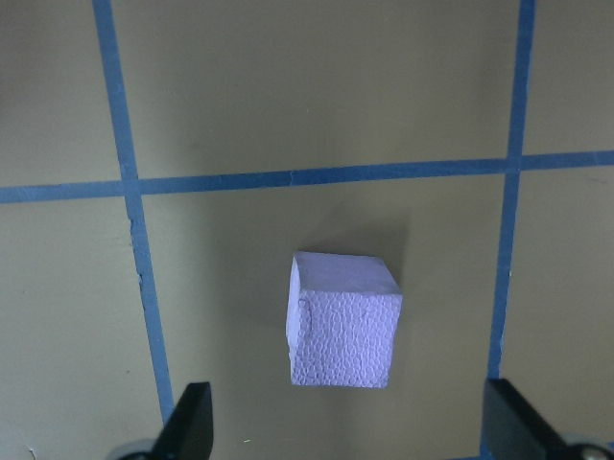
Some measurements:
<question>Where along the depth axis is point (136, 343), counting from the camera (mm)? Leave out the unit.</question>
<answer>300</answer>
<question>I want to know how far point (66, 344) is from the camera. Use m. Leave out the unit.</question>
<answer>0.296</answer>
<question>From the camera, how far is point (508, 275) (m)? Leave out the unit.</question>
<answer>0.305</answer>
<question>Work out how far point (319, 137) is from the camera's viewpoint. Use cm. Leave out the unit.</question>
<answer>26.8</answer>
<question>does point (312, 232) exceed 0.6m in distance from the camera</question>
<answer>nope</answer>
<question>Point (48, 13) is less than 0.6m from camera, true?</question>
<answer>yep</answer>
